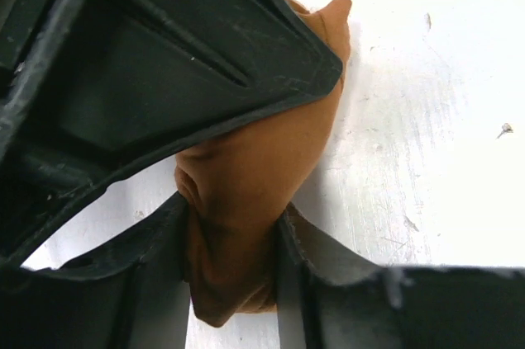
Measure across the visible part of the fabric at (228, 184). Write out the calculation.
Real size ≈ 4.0 cm
Endpoints: (176, 168), (287, 203)
Size in pixels = √((287 - 176)² + (203 - 168)²) = 116 px
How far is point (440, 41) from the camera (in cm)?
13.6
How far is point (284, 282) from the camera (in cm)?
9.7
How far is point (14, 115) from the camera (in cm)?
6.1
